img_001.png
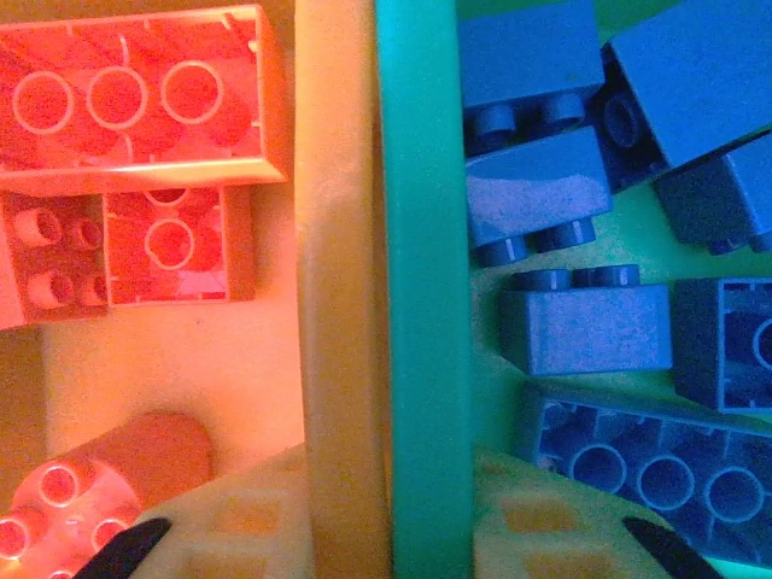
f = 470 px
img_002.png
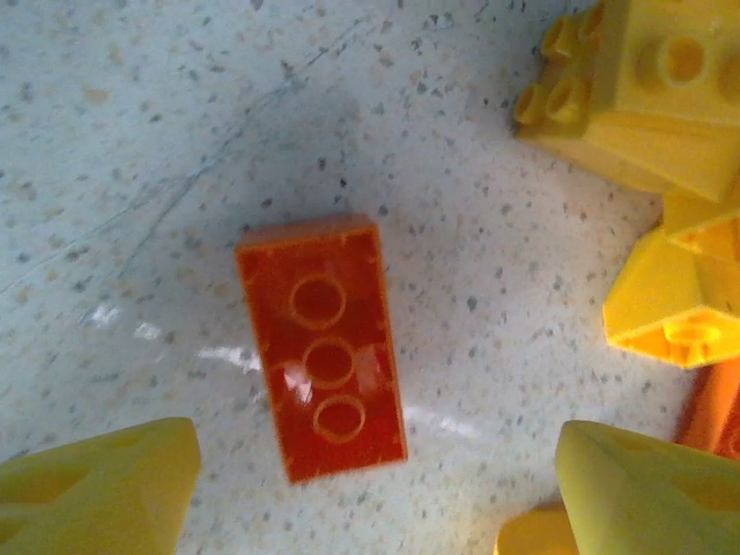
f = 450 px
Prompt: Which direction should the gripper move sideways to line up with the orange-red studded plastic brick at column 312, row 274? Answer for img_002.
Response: left

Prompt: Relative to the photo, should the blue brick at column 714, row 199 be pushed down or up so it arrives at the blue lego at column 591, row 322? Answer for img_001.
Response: down

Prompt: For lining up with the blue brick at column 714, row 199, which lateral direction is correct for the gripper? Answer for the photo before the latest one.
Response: right

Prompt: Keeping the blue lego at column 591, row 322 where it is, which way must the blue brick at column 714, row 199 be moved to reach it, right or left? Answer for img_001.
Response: left

